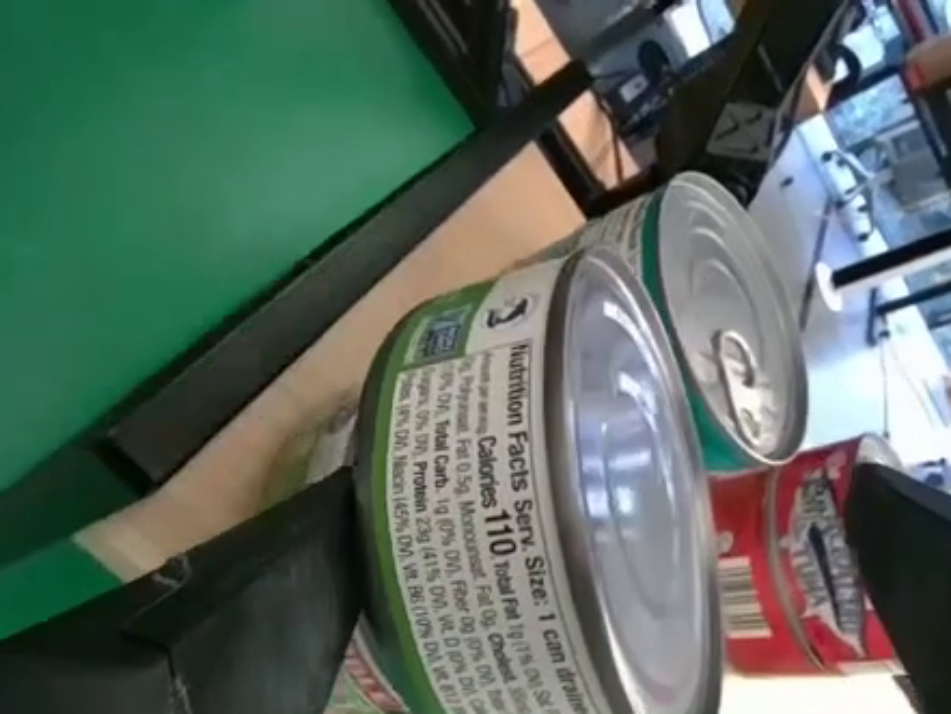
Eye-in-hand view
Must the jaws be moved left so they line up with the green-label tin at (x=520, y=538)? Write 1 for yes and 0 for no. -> 1
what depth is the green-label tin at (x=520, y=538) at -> 9.0 cm
